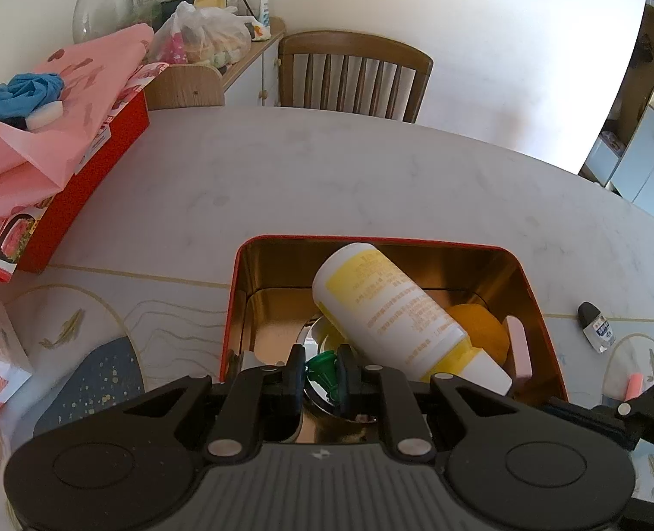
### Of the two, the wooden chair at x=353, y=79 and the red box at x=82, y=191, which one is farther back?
The wooden chair is the more distant one.

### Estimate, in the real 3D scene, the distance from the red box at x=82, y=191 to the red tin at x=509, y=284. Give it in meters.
They're about 0.404 m apart.

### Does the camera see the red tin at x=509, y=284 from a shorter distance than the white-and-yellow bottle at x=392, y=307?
no

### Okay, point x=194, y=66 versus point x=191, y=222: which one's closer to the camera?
The nearer one is point x=191, y=222.

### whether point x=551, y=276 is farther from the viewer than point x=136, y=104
no

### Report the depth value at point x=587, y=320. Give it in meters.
The camera is 0.227 m from point x=587, y=320.

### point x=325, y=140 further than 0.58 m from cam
no

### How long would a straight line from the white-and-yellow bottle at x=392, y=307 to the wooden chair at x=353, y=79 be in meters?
About 0.959 m apart.

